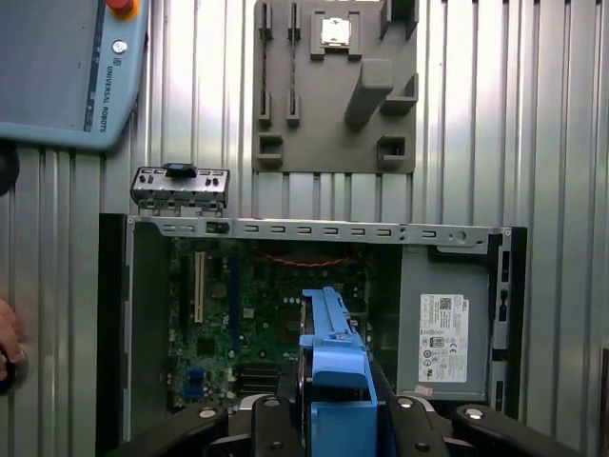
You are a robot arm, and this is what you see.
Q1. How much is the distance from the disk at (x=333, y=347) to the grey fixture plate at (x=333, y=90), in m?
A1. Estimated: 0.404 m.

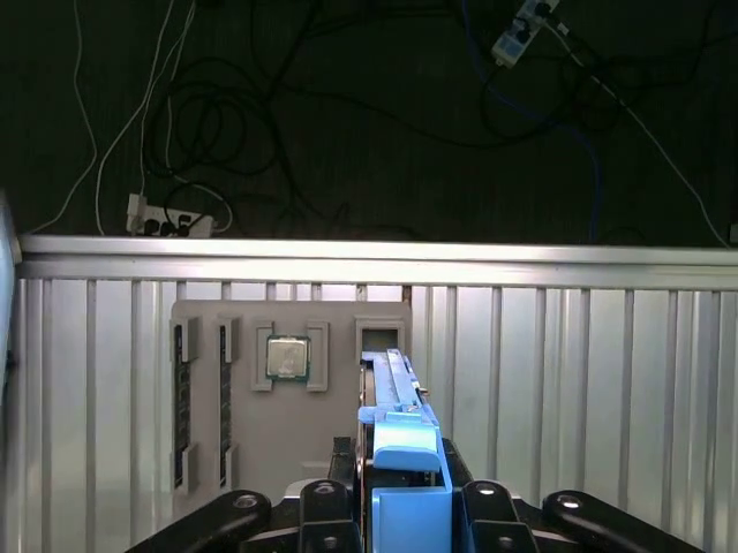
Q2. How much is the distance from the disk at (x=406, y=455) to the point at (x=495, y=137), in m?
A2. Estimated: 1.237 m.

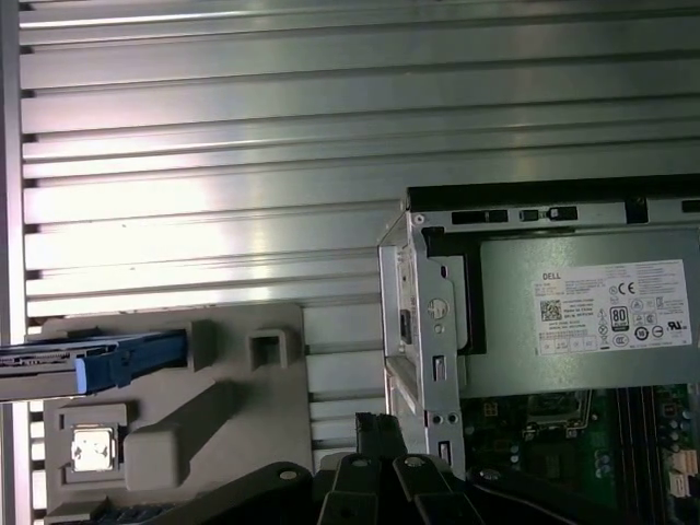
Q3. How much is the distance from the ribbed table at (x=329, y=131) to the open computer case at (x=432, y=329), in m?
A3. Estimated: 0.238 m.

